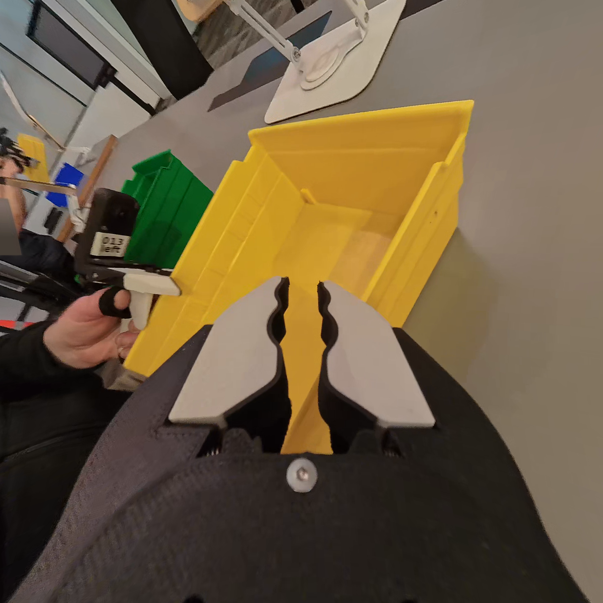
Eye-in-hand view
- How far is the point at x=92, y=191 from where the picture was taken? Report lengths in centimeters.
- 156.8 centimeters
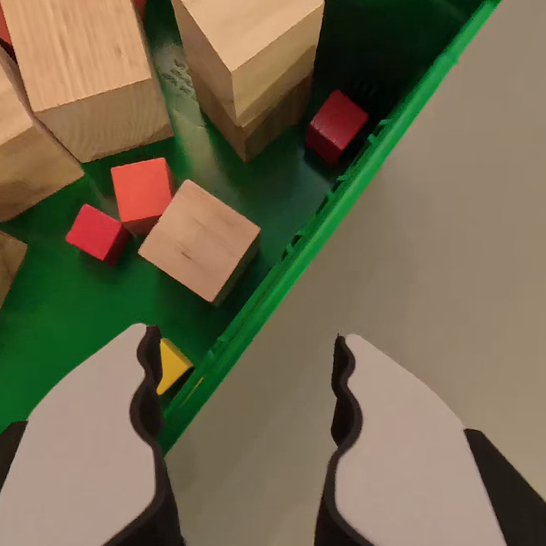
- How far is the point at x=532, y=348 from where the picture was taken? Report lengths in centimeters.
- 23.5 centimeters
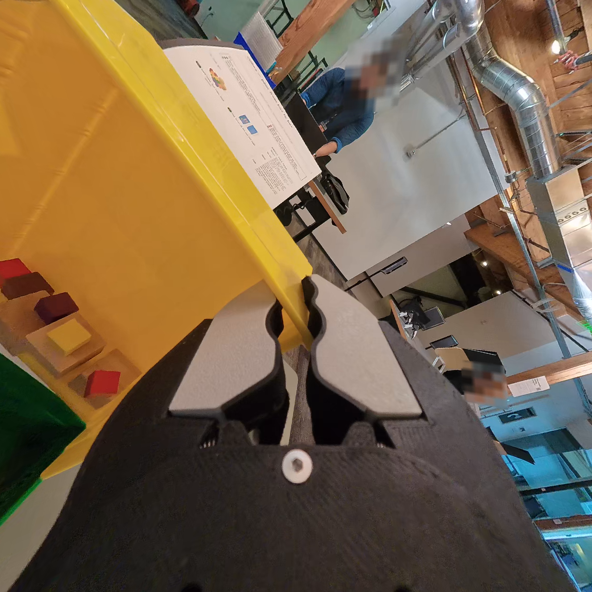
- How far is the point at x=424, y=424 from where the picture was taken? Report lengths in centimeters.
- 6.1 centimeters
